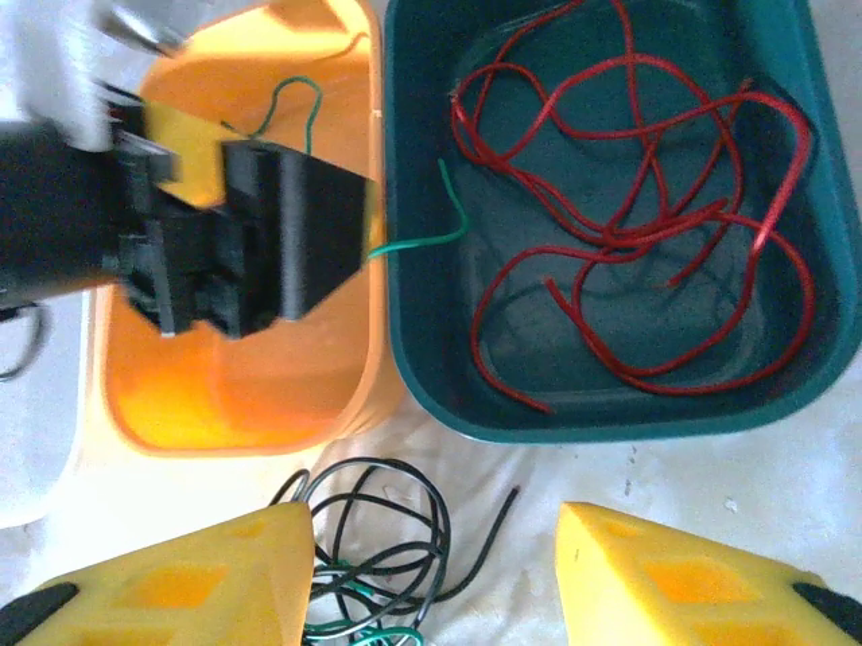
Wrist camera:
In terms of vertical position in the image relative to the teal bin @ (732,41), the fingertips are further down.
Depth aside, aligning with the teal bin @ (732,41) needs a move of 0.139 m to the right and 0.087 m up.
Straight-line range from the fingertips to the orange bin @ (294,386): 0.225 m.
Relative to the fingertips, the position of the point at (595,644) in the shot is lower.
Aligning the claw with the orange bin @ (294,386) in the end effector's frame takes 0.078 m to the left and 0.090 m down.
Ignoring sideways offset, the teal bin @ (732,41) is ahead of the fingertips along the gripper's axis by 0.206 m.
